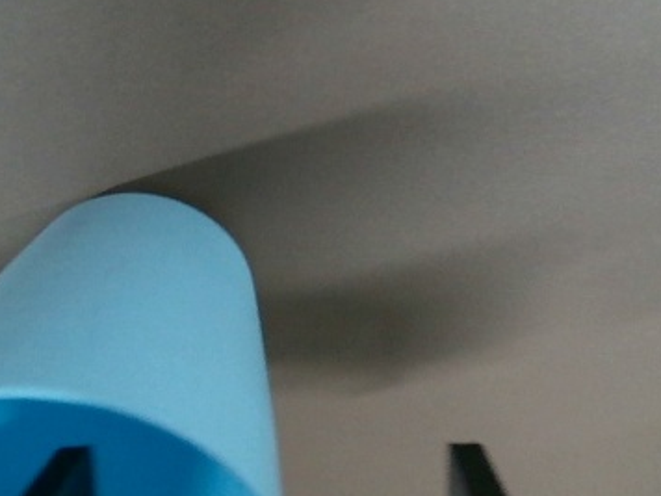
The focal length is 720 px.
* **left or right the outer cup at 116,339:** Left.
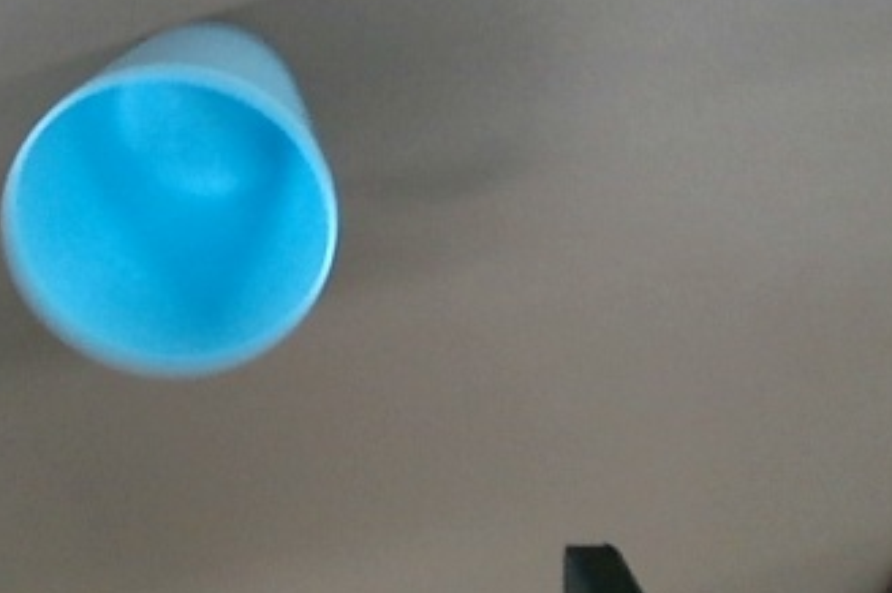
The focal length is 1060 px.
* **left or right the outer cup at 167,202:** Left.
